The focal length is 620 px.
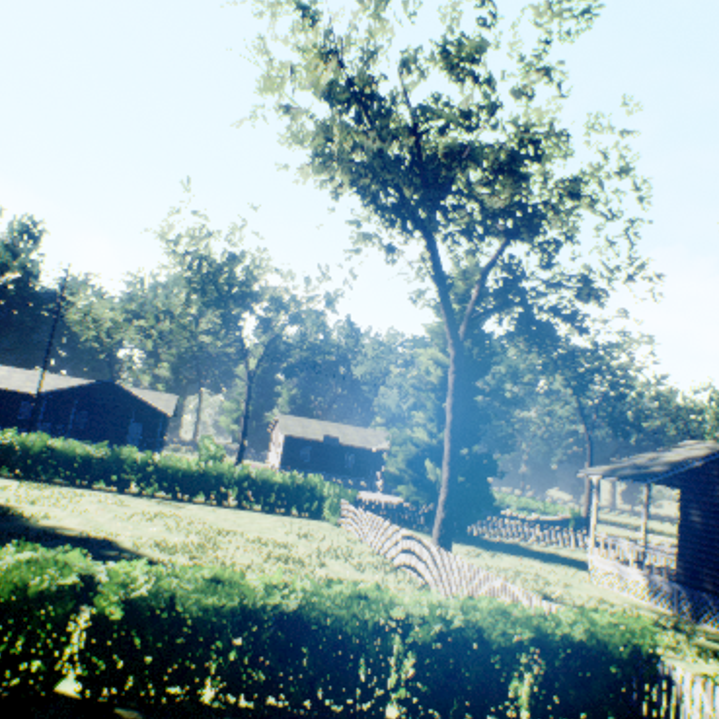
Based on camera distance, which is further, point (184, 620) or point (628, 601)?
point (628, 601)

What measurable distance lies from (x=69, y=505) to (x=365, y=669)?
61.6 ft

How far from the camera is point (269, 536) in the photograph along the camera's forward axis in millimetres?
25054

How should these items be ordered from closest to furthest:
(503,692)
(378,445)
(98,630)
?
1. (98,630)
2. (503,692)
3. (378,445)

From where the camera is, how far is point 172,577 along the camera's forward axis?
29.4 feet

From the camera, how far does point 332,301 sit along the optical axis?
56.7m

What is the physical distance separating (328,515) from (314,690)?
78.3ft

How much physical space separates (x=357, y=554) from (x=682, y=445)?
16.1 metres

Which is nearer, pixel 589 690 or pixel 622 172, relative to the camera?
pixel 589 690

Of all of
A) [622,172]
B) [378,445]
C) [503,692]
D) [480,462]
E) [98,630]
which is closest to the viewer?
[98,630]

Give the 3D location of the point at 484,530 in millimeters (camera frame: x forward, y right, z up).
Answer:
(38053, 7464, -10273)

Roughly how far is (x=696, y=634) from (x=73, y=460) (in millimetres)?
27681

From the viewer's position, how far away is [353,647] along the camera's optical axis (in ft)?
29.5

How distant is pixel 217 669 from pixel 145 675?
0.92 metres

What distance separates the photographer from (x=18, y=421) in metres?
58.0

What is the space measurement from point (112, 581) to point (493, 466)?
2980 centimetres

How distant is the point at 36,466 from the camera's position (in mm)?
30841

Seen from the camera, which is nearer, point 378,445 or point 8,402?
point 8,402

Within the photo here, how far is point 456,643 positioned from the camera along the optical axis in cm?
931

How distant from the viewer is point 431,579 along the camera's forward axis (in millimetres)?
19301

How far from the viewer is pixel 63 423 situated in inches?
2319

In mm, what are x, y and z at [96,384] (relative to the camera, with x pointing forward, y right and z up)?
(55332, -23528, -2177)

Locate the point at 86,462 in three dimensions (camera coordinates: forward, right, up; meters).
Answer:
(31.51, -13.84, -5.18)
